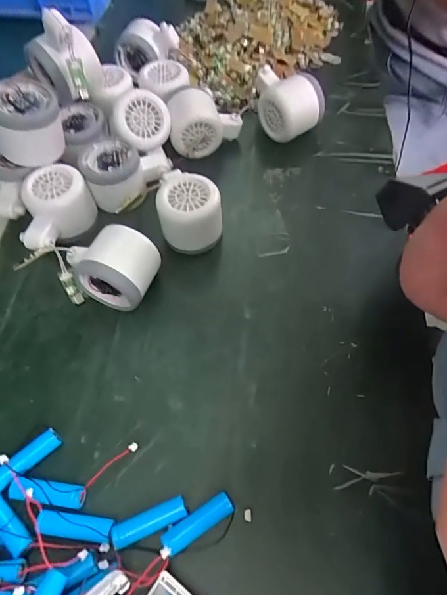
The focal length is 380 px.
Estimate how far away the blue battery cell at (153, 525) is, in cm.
26.0
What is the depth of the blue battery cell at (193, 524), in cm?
25.9
